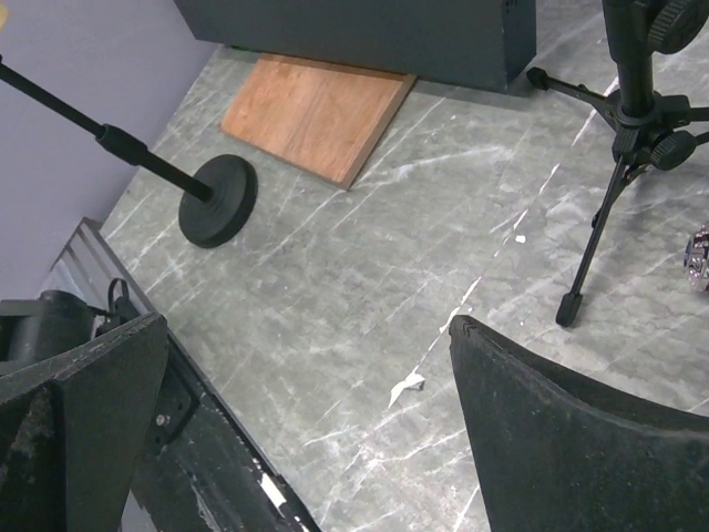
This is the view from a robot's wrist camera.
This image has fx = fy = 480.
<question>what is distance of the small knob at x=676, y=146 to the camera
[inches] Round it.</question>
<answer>10</answer>
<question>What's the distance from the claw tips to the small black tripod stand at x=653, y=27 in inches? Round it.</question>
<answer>7</answer>
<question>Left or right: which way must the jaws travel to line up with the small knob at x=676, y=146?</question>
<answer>right</answer>
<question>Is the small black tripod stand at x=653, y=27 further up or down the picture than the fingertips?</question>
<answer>up</answer>
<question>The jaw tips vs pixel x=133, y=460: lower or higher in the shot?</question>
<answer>higher</answer>
